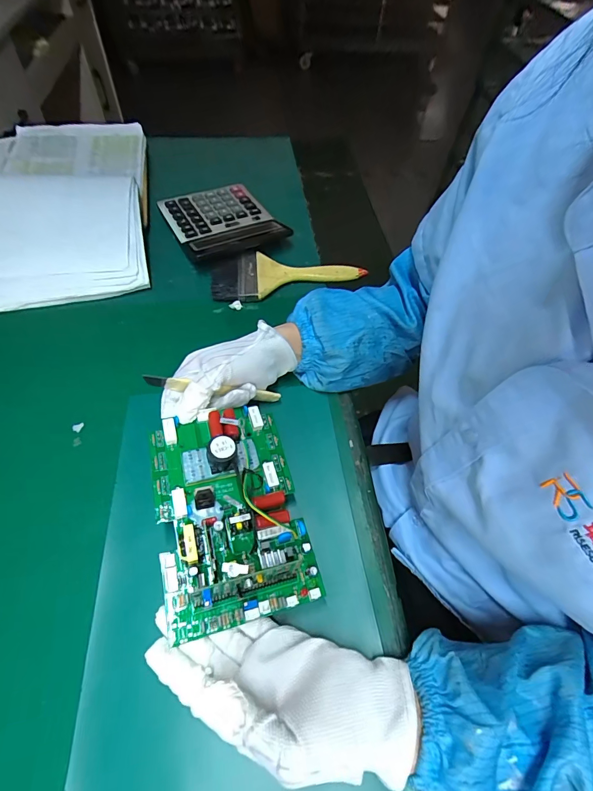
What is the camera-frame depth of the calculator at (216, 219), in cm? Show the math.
Opposite edges: (185, 254), (291, 229)
True span across the line of sight ≈ 16.0 cm
Span in the image = √((291 - 185)² + (254 - 229)²) = 109 px
Focal length ≈ 380 px
Depth = focal length · true span / span in the image = 380 · 16.0 / 109 = 55.8 cm
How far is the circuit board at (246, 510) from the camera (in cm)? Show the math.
Opposite edges: (173, 419), (235, 627)
True span across the line of sight ≈ 17.8 cm
Span in the image = √((235 - 173)² + (627 - 419)²) = 217 px
Depth = focal length · true span / span in the image = 380 · 17.8 / 217 = 31.2 cm
